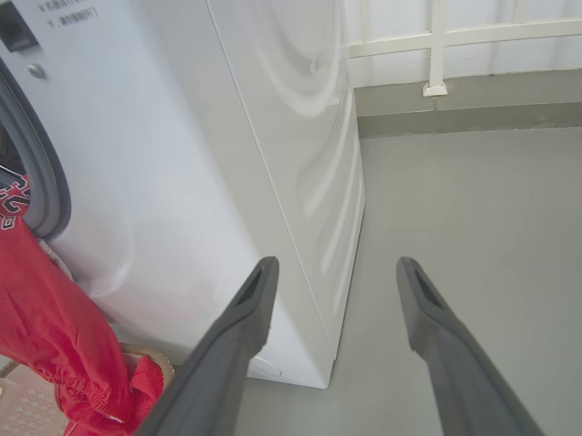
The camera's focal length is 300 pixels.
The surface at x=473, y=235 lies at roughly 53.2 cm from the camera.
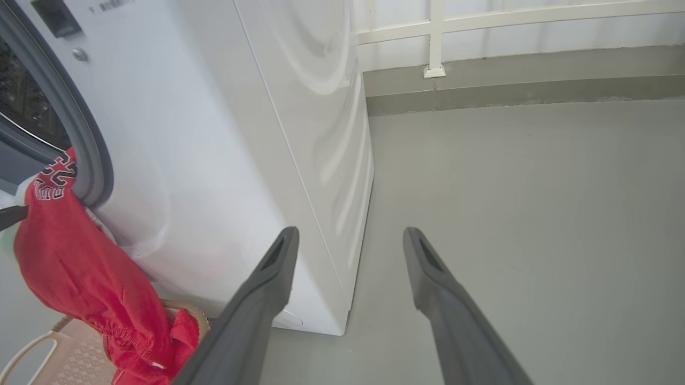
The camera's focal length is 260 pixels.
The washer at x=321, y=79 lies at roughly 29.6 cm from the camera.
